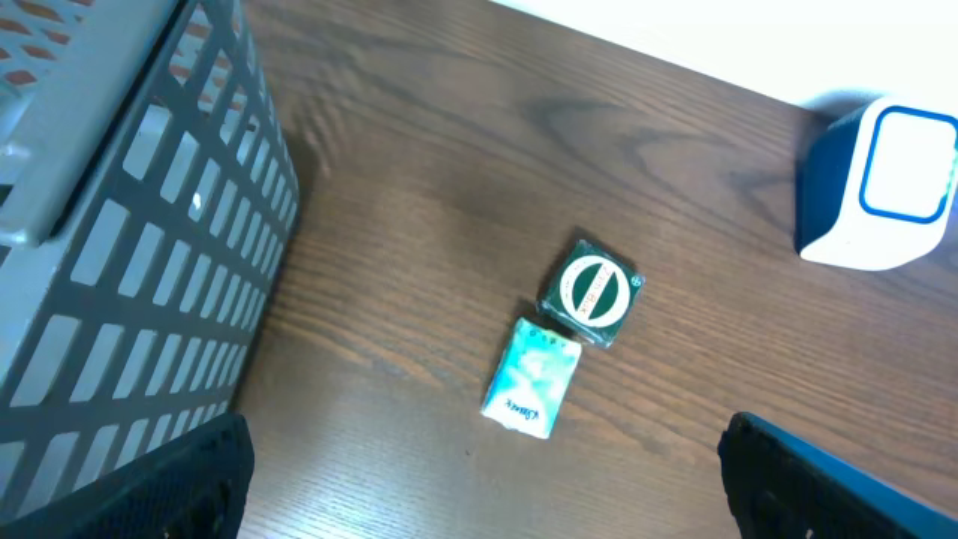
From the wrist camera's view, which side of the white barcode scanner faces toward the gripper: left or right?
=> left
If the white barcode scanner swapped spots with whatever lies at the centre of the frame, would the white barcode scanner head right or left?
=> left
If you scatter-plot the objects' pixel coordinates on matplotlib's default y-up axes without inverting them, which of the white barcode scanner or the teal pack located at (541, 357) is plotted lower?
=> the white barcode scanner
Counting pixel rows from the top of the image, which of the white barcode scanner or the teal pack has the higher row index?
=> the teal pack
